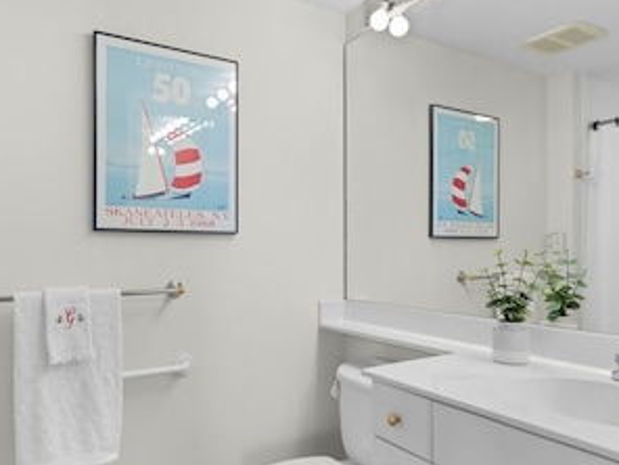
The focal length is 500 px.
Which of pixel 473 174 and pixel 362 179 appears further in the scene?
pixel 362 179

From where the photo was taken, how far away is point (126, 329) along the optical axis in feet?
5.78

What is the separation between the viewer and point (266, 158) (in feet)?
6.73

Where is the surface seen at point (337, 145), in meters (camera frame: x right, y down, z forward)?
(0.13, -0.38, 2.24)

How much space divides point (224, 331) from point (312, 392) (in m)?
0.50

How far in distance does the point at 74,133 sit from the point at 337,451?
1.67 m

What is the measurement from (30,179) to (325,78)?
1.24 m

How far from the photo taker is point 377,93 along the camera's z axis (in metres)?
2.13

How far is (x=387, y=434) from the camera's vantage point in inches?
49.4

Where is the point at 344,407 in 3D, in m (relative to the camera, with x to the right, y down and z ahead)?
(0.13, 0.67, 1.91)

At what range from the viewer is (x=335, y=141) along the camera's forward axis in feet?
7.33

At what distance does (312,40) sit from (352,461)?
173cm

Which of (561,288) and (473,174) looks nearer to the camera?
(561,288)

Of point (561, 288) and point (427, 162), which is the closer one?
point (561, 288)

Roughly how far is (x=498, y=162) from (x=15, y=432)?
1.76 metres

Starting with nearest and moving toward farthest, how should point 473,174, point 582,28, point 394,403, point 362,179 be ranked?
point 394,403 → point 582,28 → point 473,174 → point 362,179

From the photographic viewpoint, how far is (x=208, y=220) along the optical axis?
1.89 meters

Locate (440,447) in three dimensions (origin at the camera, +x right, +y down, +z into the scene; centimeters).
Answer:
(29, 48, 110)

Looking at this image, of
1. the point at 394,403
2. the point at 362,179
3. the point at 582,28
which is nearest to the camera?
the point at 394,403

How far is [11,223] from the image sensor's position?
5.17 ft

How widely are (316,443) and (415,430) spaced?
1.10 meters

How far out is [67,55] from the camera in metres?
1.67

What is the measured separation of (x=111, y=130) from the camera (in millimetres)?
1713
